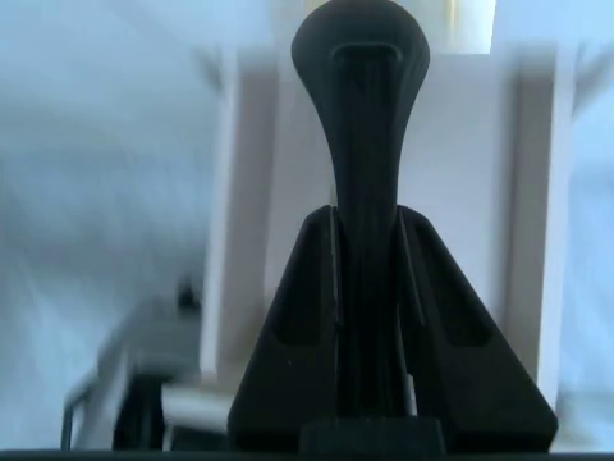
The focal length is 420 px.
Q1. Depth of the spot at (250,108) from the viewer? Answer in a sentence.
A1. The camera sees the spot at (250,108) at a depth of 48.2 centimeters.

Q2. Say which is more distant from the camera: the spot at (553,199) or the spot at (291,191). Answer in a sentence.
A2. Between the spot at (291,191) and the spot at (553,199), the one that lies farther from the camera is the spot at (291,191).

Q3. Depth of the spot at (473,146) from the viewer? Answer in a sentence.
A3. The distance between the lens and the spot at (473,146) is 53.6 centimeters.

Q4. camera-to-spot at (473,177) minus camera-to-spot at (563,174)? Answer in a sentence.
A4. The range offset of the spot at (473,177) beyond the spot at (563,174) is 13.0 centimeters.

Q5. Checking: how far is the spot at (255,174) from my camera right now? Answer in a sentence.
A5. The distance from the camera to the spot at (255,174) comes out to 52.9 centimeters.

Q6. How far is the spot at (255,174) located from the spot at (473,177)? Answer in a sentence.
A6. A string stretched from the spot at (255,174) to the spot at (473,177) would measure 28.8 centimeters.

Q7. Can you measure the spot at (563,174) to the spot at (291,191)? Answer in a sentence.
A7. As the crow flies, the spot at (563,174) to the spot at (291,191) is 33.5 centimeters.

